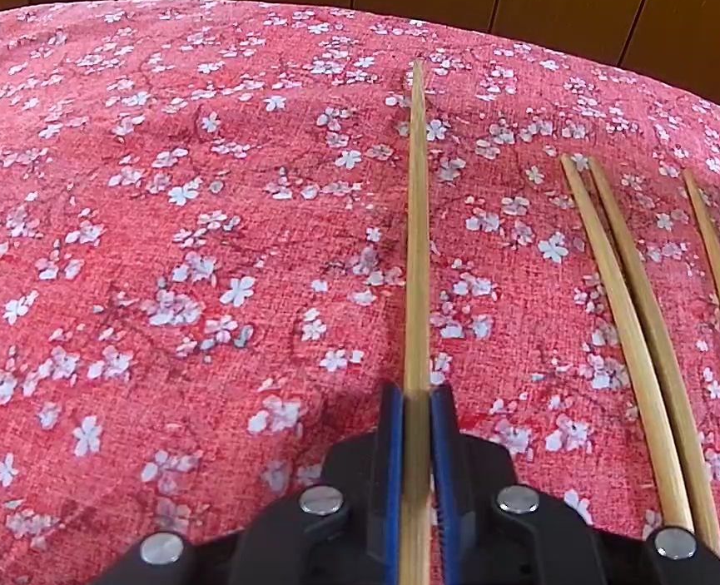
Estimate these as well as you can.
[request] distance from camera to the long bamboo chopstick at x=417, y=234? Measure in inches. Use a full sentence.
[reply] From where the picture was taken, the long bamboo chopstick at x=417, y=234 is about 6.4 in away.
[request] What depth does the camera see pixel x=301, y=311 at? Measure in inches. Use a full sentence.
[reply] The camera is separated from pixel x=301, y=311 by 5.8 in.
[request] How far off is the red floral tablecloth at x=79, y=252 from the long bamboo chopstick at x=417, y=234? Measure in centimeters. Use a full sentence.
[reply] Between the long bamboo chopstick at x=417, y=234 and the red floral tablecloth at x=79, y=252, the distance is 11.4 cm.
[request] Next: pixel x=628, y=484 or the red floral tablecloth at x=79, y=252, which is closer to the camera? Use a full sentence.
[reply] In the comparison between pixel x=628, y=484 and the red floral tablecloth at x=79, y=252, the closer to the camera is pixel x=628, y=484.
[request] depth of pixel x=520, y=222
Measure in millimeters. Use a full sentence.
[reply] In camera coordinates, pixel x=520, y=222 has a depth of 176 mm.
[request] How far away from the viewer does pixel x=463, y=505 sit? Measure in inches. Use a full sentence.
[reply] The depth of pixel x=463, y=505 is 3.1 in.
